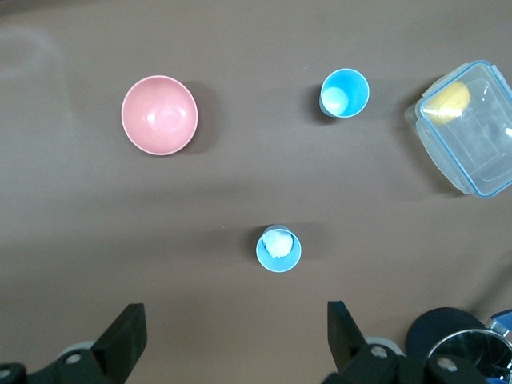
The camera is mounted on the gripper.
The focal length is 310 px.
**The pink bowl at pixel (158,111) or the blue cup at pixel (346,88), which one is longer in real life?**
pink bowl

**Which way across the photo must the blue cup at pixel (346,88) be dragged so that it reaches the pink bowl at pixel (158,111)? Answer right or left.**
left

